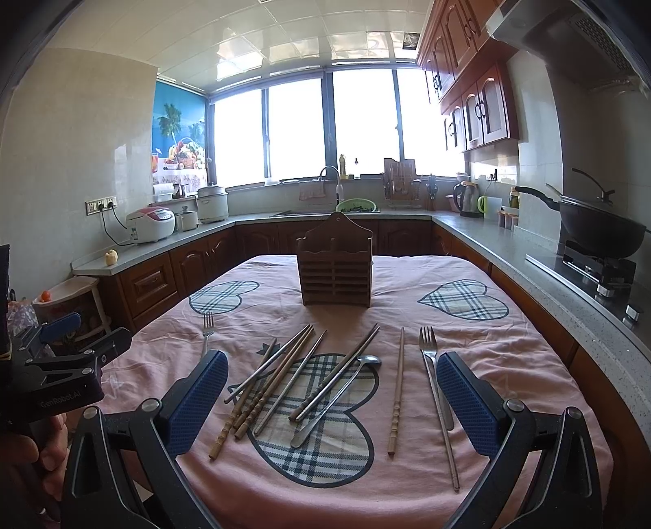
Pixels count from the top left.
depth difference (point column 226, row 225 farther than point column 509, row 188)	1.3 feet
camera-to-point column 352, row 141 distance	7.0 feet
point column 431, row 461 depth value	0.6 feet
more distant of point column 325, row 163 / point column 360, row 389	point column 325, row 163
point column 226, row 225 / point column 206, row 155 distance	4.3 feet
depth of point column 206, row 155	7.5 feet
point column 360, row 389 → point column 325, row 163 length	7.6 feet
